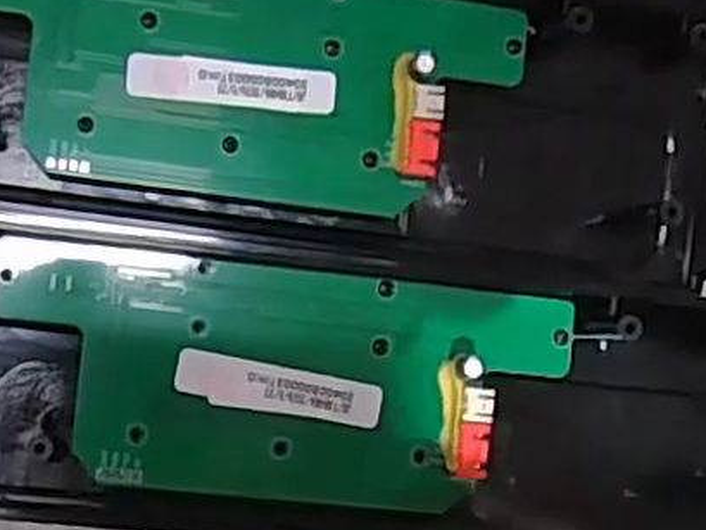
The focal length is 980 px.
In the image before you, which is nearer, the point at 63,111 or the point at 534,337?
the point at 63,111

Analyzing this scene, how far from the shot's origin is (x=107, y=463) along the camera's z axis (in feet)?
0.713

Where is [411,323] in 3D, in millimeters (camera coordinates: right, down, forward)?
(14, 14, 240)

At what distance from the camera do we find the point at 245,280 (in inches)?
9.11

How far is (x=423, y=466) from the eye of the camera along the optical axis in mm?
239

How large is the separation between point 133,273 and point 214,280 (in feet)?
0.063

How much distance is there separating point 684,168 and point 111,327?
0.153 meters

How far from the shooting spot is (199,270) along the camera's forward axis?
0.229m

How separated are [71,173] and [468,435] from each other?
111 millimetres

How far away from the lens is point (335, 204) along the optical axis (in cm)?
24.0

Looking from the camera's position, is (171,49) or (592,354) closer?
(171,49)

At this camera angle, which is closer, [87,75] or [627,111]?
[87,75]

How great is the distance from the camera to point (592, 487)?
25.2cm

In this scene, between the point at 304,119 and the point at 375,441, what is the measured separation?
0.078 metres

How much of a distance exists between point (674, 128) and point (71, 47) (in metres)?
0.153

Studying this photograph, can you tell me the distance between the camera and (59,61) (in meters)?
0.222

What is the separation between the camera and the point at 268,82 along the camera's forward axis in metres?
0.235

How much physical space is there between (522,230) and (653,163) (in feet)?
0.127

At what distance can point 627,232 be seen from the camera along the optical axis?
0.266 meters

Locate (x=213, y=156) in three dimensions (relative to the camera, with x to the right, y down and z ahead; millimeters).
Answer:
(-33, -26, 232)

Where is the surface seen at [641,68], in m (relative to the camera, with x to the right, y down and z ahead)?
(0.072, -0.049, 0.265)
